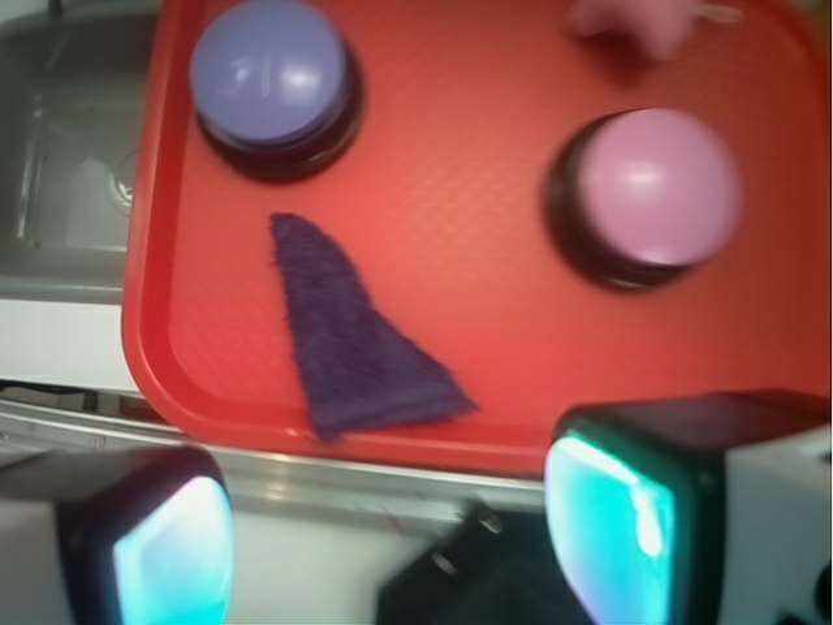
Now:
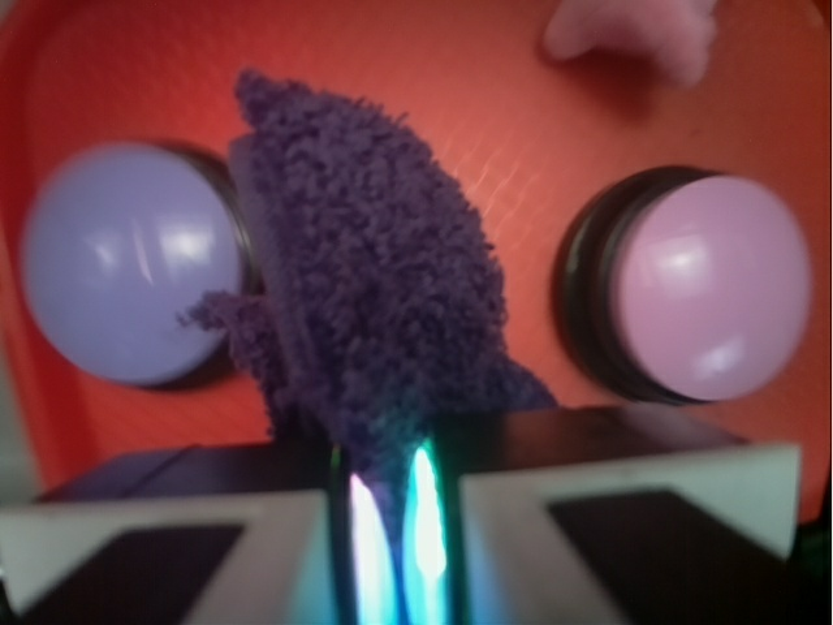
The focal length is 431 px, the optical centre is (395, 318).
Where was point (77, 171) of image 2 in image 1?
[238, 21]
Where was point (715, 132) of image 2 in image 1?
[686, 114]
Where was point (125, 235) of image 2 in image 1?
[259, 64]
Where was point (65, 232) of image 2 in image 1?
[218, 55]
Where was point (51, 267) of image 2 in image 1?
[200, 75]
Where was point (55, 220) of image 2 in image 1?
[213, 47]
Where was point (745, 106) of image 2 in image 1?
[714, 102]
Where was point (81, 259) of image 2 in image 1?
[224, 74]
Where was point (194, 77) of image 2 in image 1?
out of view
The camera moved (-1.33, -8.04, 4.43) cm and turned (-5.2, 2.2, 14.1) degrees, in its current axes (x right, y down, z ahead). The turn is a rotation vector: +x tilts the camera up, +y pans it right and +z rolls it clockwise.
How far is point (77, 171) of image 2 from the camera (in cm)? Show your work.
Match in image 1: (238, 21)
Lens distortion: too large to triangulate
Depth by eye ≈ 11.9 cm
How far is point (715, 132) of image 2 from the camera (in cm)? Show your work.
Match in image 1: (686, 114)
Lens distortion: too large to triangulate
Depth by eye ≈ 14.8 cm
